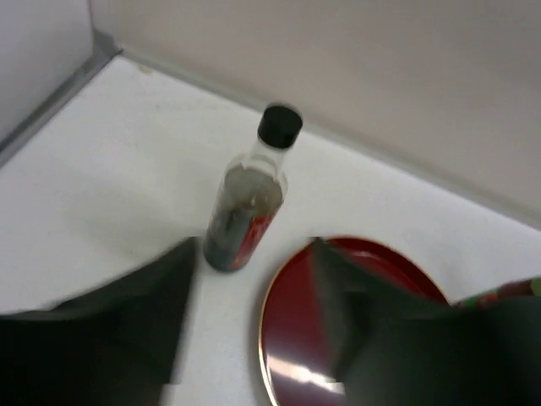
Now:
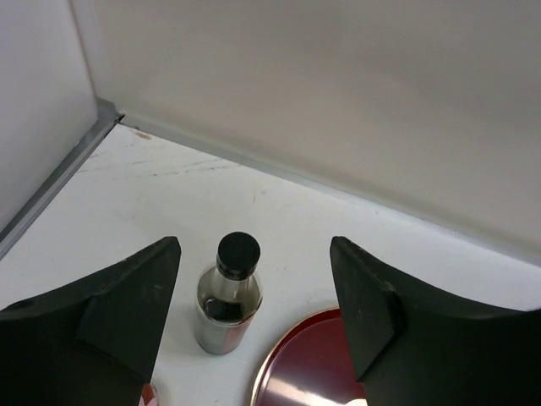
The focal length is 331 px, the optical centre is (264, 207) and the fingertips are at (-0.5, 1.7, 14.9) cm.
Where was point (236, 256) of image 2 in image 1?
[281, 119]
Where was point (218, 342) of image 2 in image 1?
[234, 248]
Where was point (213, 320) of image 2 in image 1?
[240, 206]
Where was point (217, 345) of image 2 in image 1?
[232, 253]
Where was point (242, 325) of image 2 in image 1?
[261, 228]
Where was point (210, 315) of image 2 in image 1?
[237, 200]
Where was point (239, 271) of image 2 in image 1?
[281, 139]
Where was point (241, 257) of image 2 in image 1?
[286, 120]
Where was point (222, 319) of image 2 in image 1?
[250, 205]
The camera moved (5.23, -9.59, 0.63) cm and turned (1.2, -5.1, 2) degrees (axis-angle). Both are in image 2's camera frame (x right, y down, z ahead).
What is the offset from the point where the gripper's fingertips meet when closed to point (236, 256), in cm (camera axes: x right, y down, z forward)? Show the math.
Same point in image 1: (281, 119)
Lens distortion: small
Corrected for the turn = (281, 119) rotated by (-1.2, 5.1, -2) degrees = (308, 125)
Shift in y = 125 - 256 = -131 px
Pixels from centre = 125 - 207 = -82 px
Depth = (focal length · move down - pixels from centre · move ahead) / shift = (331 · (-9.59) - (-82) · 0.63) / (-131) = (-3174.29 - (-51.66)) / (-131) = -3122.63 / (-131) = 23.8 cm
Right of the camera = (x - centre x) · depth / focal length = (236 - 264) · 23.8 / 331 = -2.0 cm
Down from the camera = (y - centre y) · depth / focal length = (256 - 207) · 23.8 / 331 = 3.5 cm
Offset = (right, down, depth) - fingertips = (-2.0, 3.5, 23.8) - (-0.5, 1.7, 14.9) = (-1.5, 1.8, 8.9) cm
Is that point where the fingertips would close? no
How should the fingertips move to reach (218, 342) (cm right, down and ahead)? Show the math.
Same point in image 1: (234, 248)
Lens distortion: small
Corrected for the turn = (234, 248) rotated by (-1.2, 5.1, -2) degrees = (265, 255)
Shift in y = 255 - 342 = -87 px
Pixels from centre = 255 - 207 = 48 px
Depth = (focal length · move down - pixels from centre · move ahead) / shift = (331 · (-9.59) - 48 · 0.63) / (-87) = (-3174.29 - 30.24) / (-87) = -3204.53 / (-87) = 36.8 cm
Right of the camera = (x - centre x) · depth / focal length = (218 - 264) · 36.8 / 331 = -5.1 cm
Down from the camera = (y - centre y) · depth / focal length = (342 - 207) · 36.8 / 331 = 15.0 cm
Offset = (right, down, depth) - fingertips = (-5.1, 15.0, 36.8) - (-0.5, 1.7, 14.9) = (-4.6, 13.3, 21.9) cm
Is that point where the fingertips would close? no
